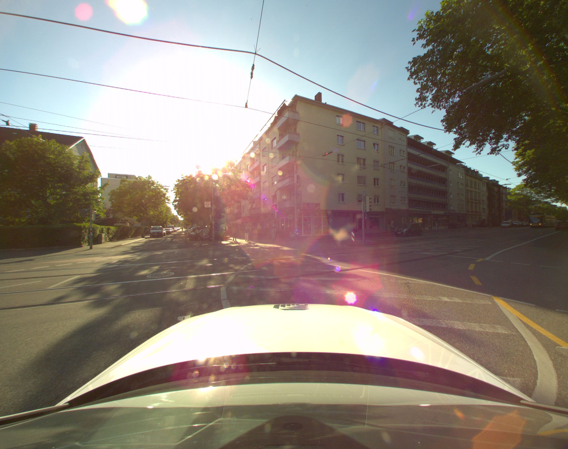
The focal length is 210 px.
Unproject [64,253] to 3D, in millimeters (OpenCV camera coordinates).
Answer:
(-16650, 2191, 15869)

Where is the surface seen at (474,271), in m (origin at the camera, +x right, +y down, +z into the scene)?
(6.01, 1.53, 6.85)

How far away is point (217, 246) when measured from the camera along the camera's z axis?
17.9 metres

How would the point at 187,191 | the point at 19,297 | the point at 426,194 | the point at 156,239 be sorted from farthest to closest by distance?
the point at 426,194 > the point at 156,239 > the point at 187,191 > the point at 19,297

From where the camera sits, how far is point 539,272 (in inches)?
262

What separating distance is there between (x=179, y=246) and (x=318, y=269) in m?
15.5

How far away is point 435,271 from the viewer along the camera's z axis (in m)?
6.91

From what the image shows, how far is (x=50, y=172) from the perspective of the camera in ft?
66.1

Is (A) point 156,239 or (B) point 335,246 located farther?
(A) point 156,239

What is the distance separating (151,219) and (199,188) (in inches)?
1560

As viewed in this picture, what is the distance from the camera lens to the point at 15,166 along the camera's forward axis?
18781mm

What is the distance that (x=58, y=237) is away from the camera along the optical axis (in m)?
17.2

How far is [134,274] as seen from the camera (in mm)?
7339

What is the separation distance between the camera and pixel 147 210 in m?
53.3

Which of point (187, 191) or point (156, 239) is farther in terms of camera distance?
point (156, 239)

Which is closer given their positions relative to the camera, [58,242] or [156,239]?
[58,242]

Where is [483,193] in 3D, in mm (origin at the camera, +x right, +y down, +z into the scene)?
(59313, -8941, 64528)

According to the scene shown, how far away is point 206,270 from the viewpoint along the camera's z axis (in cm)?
786

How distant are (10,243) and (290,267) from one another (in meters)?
22.3

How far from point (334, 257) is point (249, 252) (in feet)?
17.2

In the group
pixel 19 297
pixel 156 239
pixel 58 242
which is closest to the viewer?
pixel 19 297

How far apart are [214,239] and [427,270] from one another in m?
19.5

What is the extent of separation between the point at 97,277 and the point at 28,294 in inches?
65.8
